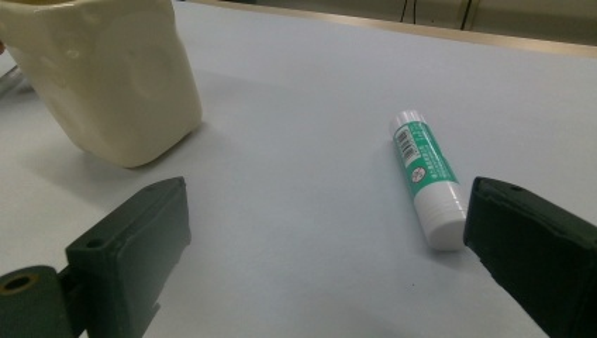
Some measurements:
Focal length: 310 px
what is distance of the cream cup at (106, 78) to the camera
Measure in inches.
Maybe 6.6 in.
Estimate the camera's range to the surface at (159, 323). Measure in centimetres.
About 13.8 cm from the camera.
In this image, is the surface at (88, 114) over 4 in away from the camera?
Yep
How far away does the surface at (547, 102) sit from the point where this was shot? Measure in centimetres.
The depth is 25.0 cm.
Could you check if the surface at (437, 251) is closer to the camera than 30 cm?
Yep
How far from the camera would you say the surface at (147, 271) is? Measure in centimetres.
It's roughly 6.8 cm from the lens.
